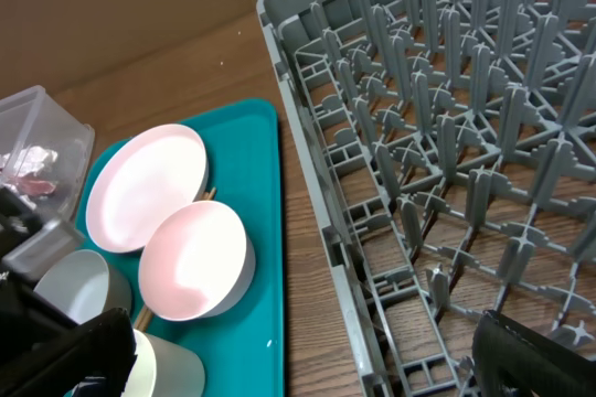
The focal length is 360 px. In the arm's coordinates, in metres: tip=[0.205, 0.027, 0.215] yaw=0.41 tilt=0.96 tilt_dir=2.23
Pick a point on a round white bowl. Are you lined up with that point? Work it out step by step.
Round white bowl: at (198, 259)
Going straight down, the gripper lands at: (380, 361)
Offset right in the picture: about -0.193 m
Offset up in the picture: about 0.106 m
Picture right, in the arm's axes = (cos(yaw), sin(yaw)) = (cos(0.41), sin(0.41)) = (0.917, 0.399)
Picture up, in the arm's axes = (-sin(yaw), cos(yaw)) = (-0.399, 0.917)
Move = offset right * picture right + offset up * picture up = -0.193 * (0.917, 0.399) + 0.106 * (-0.399, 0.917) = (-0.219, 0.020) m
Target = tip + move = (0.205, 0.027) + (-0.219, 0.020) = (-0.014, 0.047) m
Distance to move = sqrt((-0.219)^2 + 0.020^2) = 0.220 m
Lined up (within 0.02 m)? 0.220 >= 0.02, so no
